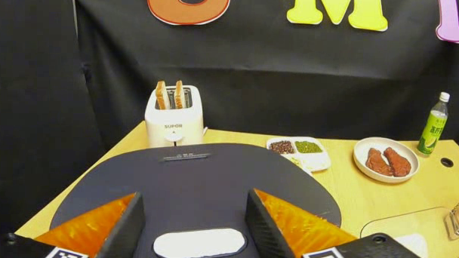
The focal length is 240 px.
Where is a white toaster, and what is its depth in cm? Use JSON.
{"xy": [174, 126], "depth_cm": 47.4}
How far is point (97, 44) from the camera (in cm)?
80.5
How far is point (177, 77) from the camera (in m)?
0.760
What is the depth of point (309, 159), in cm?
51.3
